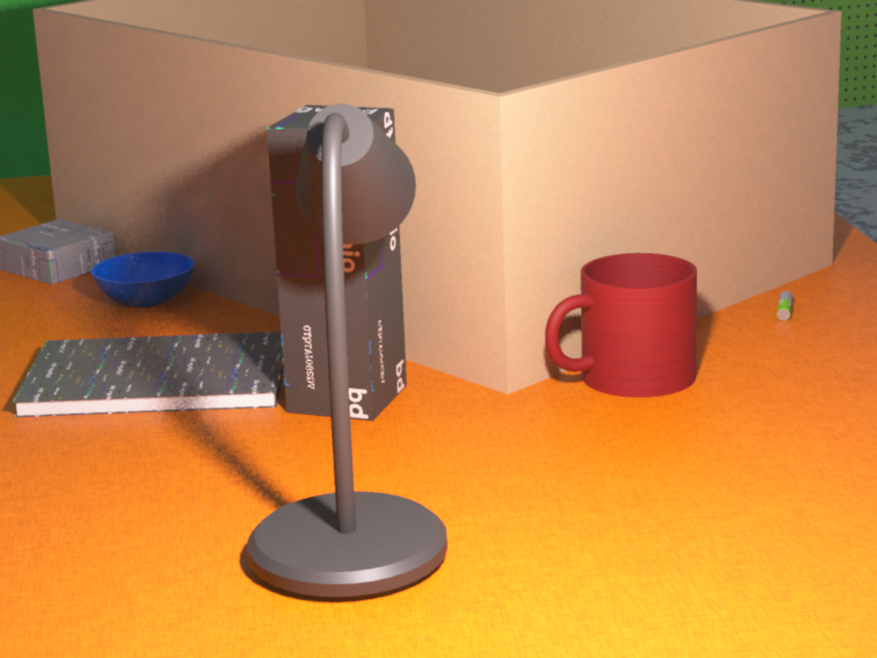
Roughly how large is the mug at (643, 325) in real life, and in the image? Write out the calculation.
True size: about 11.0 cm
Edges: (546, 325), (696, 325)
Size in pixels = 696 - 546 = 150 px
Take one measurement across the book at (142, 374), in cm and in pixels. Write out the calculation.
True size: about 19.1 cm
Edges: (26, 379), (282, 369)
Size in pixels = sqrt((282 - 26)^2 + (379 - 369)^2) = 256 px
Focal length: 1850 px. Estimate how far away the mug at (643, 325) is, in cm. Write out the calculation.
Depth = focal length * true size / size in pixels = 1850 * 11.0 / 150 = 135.7 cm
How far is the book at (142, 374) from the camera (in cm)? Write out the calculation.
Depth = focal length * true size / size in pixels = 1850 * 19.1 / 256 = 138.0 cm
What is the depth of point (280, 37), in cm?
188.1
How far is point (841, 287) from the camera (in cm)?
154.4
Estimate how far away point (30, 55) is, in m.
2.088
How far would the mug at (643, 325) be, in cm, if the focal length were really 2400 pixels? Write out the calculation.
Depth = focal length * true size / size in pixels = 2400 * 11.0 / 150 = 176.0 cm
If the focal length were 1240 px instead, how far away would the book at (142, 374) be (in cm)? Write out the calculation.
Depth = focal length * true size / size in pixels = 1240 * 19.1 / 256 = 92.5 cm
